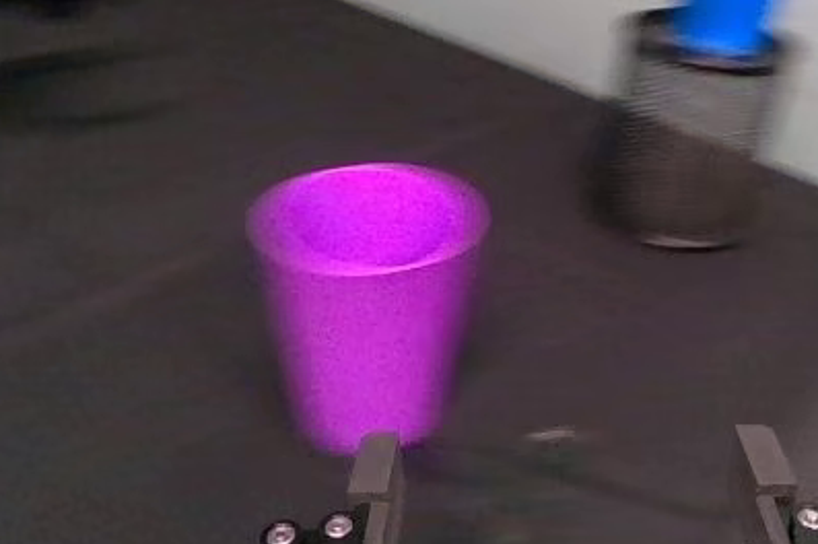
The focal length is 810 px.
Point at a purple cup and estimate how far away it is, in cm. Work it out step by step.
Position in the image: (365, 246)
Endpoints: (354, 164), (420, 437)
Apparent size = √((420 - 354)² + (437 - 164)²) = 281 px
Actual size ≈ 9.5 cm
Depth = focal length · actual size / apparent size = 810 · 9.5 / 281 = 27.4 cm
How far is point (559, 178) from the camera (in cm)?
45.8
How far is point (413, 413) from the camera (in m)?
0.267
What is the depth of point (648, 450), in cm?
28.6
